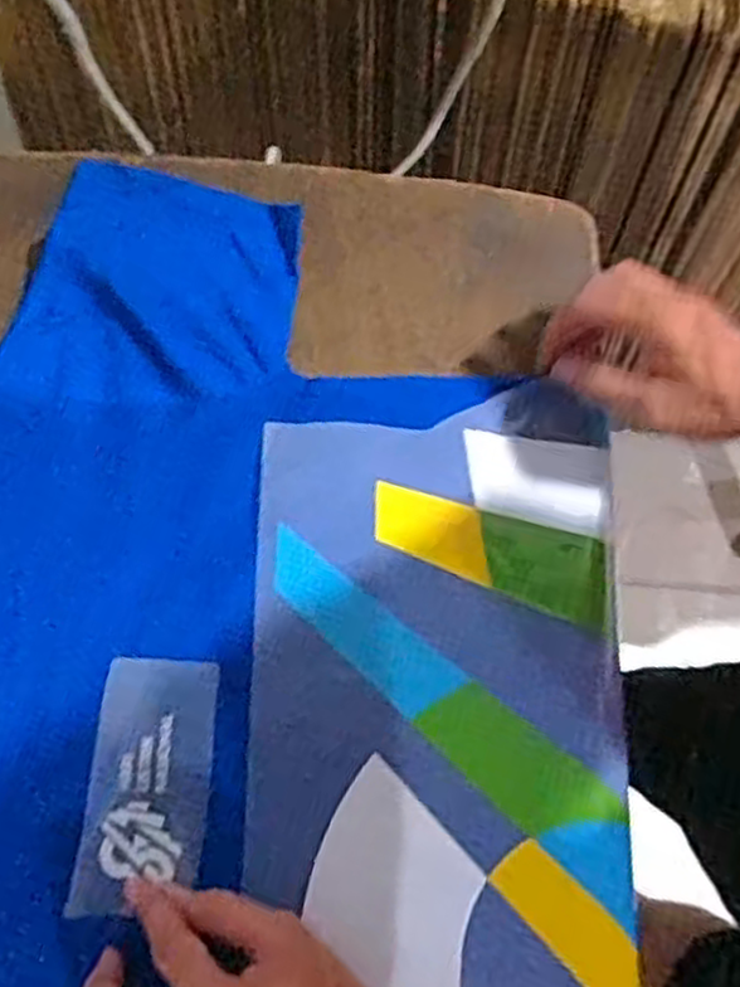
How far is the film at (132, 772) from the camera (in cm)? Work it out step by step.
Edges: (169, 659), (123, 916)
Actual size ≈ 14.2 cm
Size in pixels = √((169 - 123)² + (916 - 659)²) = 261 px
Focal length ≈ 880 px
Distance from the camera = focal length × actual size / size in pixels = 880 × 14.2 / 261 = 47.9 cm
